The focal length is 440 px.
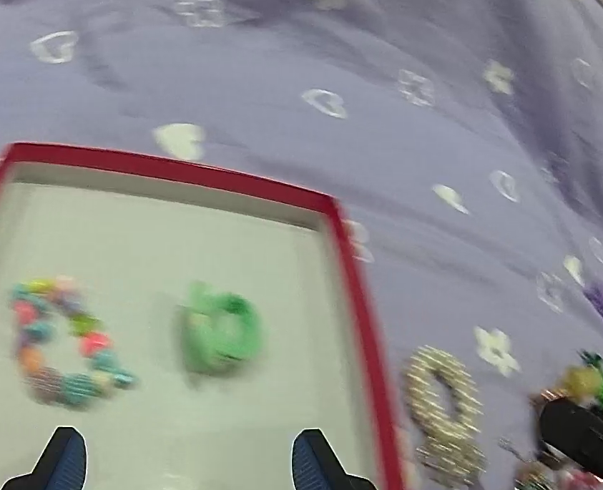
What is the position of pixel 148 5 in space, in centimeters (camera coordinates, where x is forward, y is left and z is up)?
(34.6, 12.2, 22.6)

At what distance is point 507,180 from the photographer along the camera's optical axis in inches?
19.52

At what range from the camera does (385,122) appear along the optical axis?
1.378 ft

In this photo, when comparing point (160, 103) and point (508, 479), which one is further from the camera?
point (160, 103)

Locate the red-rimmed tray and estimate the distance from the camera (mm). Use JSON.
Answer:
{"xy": [345, 260], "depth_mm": 268}

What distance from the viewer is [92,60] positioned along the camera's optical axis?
0.312 meters

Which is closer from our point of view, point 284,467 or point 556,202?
point 284,467

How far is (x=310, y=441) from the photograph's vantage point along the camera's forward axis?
10.3 centimetres

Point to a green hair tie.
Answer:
(222, 334)

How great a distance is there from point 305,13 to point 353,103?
109 mm

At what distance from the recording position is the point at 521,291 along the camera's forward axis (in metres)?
0.370

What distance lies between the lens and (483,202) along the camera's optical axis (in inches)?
16.93

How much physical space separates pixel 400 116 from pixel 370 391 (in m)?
0.313

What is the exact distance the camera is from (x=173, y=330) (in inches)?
8.14

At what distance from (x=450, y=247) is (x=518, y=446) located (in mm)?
165

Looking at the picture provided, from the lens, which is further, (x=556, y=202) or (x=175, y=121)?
(x=556, y=202)

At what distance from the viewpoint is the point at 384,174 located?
37.3 centimetres

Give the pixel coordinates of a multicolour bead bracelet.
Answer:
[66,346]

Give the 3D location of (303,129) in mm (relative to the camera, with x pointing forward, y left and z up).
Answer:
(365, -5, 97)

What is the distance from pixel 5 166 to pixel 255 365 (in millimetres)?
181
